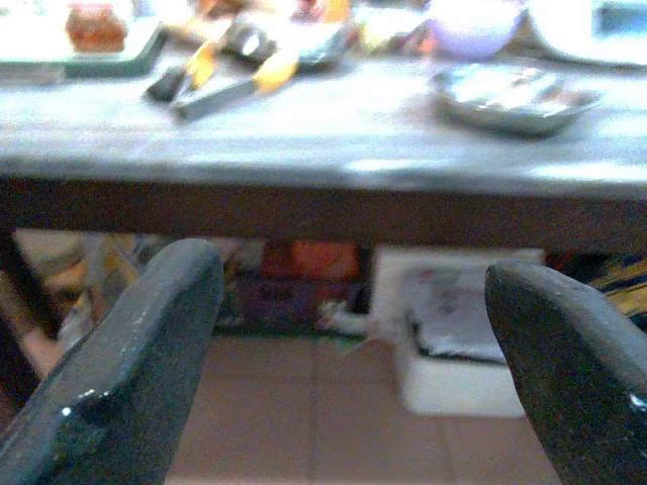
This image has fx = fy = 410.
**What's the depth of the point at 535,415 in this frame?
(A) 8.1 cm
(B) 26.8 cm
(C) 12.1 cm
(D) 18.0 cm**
(A)

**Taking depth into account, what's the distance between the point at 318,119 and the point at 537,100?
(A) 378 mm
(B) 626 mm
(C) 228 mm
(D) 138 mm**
(C)

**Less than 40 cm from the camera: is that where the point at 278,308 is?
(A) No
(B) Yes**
(A)

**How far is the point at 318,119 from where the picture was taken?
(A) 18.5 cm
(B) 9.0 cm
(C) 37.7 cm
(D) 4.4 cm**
(C)

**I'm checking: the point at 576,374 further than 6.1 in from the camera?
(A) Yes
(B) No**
(B)

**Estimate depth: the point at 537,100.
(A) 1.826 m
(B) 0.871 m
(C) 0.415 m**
(C)

